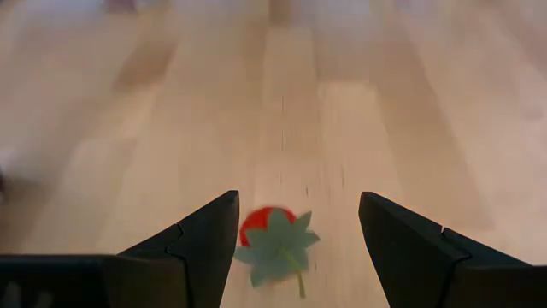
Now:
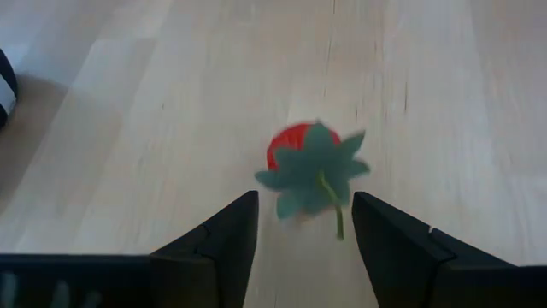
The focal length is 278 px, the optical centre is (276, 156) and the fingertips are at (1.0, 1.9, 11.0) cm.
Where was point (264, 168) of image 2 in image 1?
[238, 245]
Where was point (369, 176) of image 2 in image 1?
[321, 243]
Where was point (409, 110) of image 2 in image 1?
[346, 188]
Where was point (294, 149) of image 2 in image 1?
[261, 229]
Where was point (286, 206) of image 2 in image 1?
[258, 275]
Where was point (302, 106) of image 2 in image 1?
[265, 190]
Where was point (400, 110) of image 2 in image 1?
[339, 188]
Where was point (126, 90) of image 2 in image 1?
[110, 184]
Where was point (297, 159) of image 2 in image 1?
[264, 236]
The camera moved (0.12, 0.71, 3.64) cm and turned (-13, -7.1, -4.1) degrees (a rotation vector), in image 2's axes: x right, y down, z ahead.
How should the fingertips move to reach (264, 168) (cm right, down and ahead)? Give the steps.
Match in image 1: (238, 245)
Lens distortion: small
With the camera's turn undone = (238, 245) rotated by (13, 7.1, 4.1) degrees = (270, 177)
Parallax in y = 177 - 168 = 9 px, too small to triangulate
Depth by eye ≈ 13.5 cm
Right of the camera = (x - centre x) · depth / focal length = (264 - 276) · 13.5 / 278 = -0.6 cm
Down from the camera = (y - centre y) · depth / focal length = (168 - 156) · 13.5 / 278 = 0.6 cm
Offset = (right, down, depth) - fingertips = (-0.6, 0.6, 13.5) - (1.0, 1.9, 11.0) = (-1.6, -1.3, 2.5) cm
Would the fingertips close on that exact spot? no
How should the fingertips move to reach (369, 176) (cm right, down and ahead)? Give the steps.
Match in image 1: (321, 243)
Lens distortion: small
With the camera's turn undone = (321, 243) rotated by (13, 7.1, 4.1) degrees = (350, 183)
Parallax in x = 350 - 369 = -19 px
Pixels from centre = 350 - 276 = 74 px
Depth = (focal length · move right - pixels from centre · move ahead) / parallax = (278 · 0.12 - 74 · 3.64) / (-19) = (33.36 - 269.36) / (-19) = -236 / (-19) = 12.4 cm
Right of the camera = (x - centre x) · depth / focal length = (369 - 276) · 12.4 / 278 = 4.1 cm
Down from the camera = (y - centre y) · depth / focal length = (176 - 156) · 12.4 / 278 = 0.9 cm
Offset = (right, down, depth) - fingertips = (4.1, 0.9, 12.4) - (1.0, 1.9, 11.0) = (3.1, -1.0, 1.4) cm
Would the fingertips close on that exact spot? no
